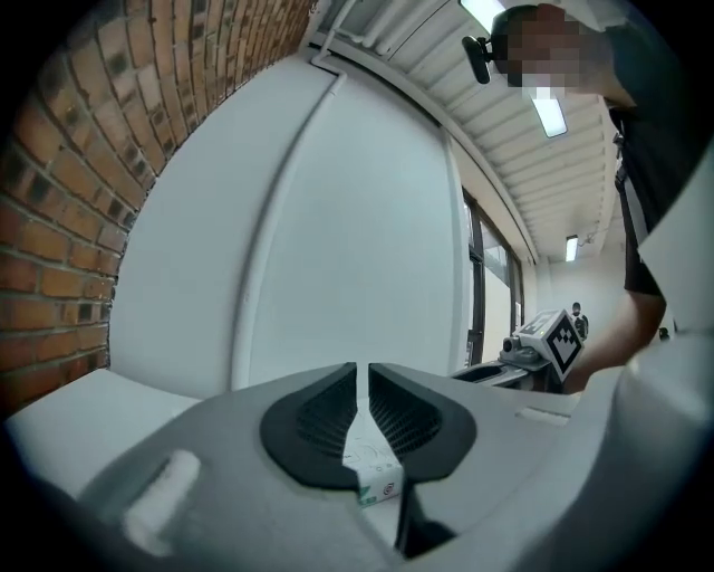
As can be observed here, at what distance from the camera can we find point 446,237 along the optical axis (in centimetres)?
85.6

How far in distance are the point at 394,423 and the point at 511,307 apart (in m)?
3.612

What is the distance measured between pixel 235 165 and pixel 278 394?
1.974 feet

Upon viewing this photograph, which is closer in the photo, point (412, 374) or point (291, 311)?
point (412, 374)

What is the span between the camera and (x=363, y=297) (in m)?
0.544

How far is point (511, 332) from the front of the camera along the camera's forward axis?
7.574 ft

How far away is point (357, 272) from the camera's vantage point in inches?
21.49

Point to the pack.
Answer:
[374,470]

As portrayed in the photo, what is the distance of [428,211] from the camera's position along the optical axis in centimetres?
79.8

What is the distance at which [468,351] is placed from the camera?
57.30 inches

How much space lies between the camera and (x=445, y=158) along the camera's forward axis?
3.483 feet

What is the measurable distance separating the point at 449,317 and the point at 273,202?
2.881 feet

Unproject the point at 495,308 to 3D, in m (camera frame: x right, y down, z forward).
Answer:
(1.904, 0.432, 1.957)

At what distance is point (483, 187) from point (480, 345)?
182.5 centimetres

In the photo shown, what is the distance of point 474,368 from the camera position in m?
0.213

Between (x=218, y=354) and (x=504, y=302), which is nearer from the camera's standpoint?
(x=218, y=354)

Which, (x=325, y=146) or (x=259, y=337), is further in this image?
(x=325, y=146)

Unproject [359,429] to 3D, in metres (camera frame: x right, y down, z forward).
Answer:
(0.000, 0.379, 0.337)
